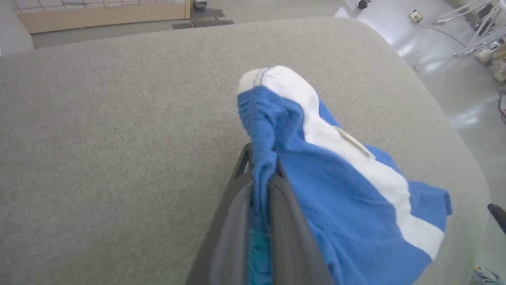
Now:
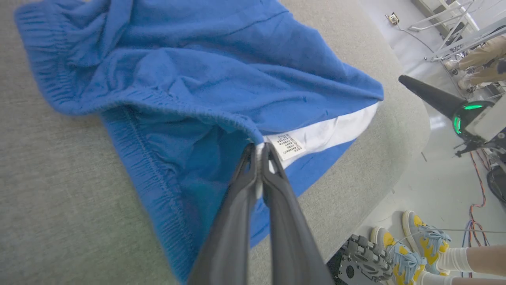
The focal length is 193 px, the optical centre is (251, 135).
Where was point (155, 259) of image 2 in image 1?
out of view
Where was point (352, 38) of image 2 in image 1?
[403, 135]
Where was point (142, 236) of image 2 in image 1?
out of view
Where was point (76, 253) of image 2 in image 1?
out of view
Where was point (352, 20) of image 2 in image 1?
[397, 102]
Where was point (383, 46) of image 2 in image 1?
[434, 117]
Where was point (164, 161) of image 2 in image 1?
out of view
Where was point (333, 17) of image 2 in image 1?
[380, 116]
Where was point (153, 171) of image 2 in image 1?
out of view
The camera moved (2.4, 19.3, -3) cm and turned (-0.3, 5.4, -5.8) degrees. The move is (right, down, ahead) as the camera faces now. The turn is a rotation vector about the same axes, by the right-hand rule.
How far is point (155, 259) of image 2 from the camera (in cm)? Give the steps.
Match in image 1: out of view, so can't triangulate
Depth by eye ≈ 11.6 cm
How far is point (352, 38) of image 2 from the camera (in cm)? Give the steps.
Match in image 1: (403, 135)
Lens distortion: small
Without the rotation = (403, 135) rotated by (0.3, -5.4, 5.8) degrees = (375, 148)
Parallax in y = 148 − 38 = 110 px
Pixels from centre = 148 − 135 = 13 px
Depth = (focal length × move down − pixels from centre × move ahead) / parallax = (193 × 19.3 − 13 × (-3)) / 110 = (3724.9 − (-39)) / 110 = 3763.9 / 110 = 34.2 cm
